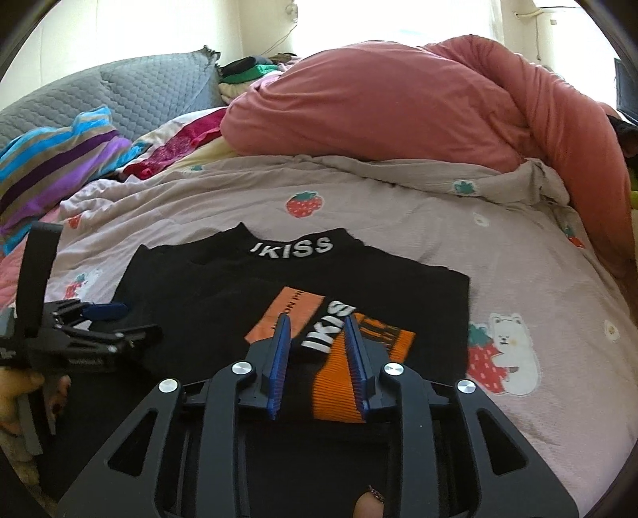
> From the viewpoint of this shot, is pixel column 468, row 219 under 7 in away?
no
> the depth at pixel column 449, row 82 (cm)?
It's 28.8 cm away.
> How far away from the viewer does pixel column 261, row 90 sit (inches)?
18.4 in from the camera.
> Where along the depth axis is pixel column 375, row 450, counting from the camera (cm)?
About 12.2 cm from the camera.
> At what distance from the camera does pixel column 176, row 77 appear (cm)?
Roughly 98.2 cm.
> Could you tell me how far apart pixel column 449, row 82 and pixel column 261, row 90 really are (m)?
0.413 m or so.
